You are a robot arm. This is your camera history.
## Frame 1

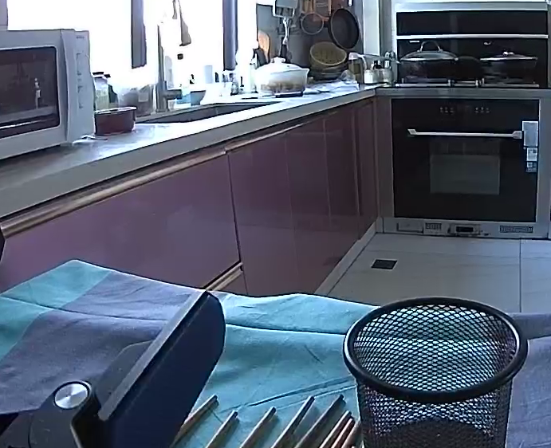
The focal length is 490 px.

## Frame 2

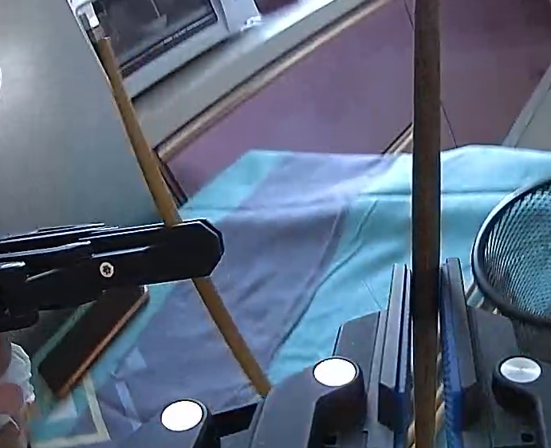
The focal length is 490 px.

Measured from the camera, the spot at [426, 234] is 0.1 meters away.
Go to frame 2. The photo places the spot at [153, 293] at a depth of 0.5 meters.
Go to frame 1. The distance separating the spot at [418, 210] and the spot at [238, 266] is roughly 1.4 meters.
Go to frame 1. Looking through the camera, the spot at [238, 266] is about 1.3 meters away.
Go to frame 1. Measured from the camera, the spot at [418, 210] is 2.5 meters away.
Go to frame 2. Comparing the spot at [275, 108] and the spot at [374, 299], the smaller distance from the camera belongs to the spot at [374, 299].
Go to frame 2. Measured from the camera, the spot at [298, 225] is 0.4 meters away.
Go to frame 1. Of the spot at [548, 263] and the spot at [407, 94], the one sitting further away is the spot at [407, 94].
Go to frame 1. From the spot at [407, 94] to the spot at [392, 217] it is 0.7 meters.
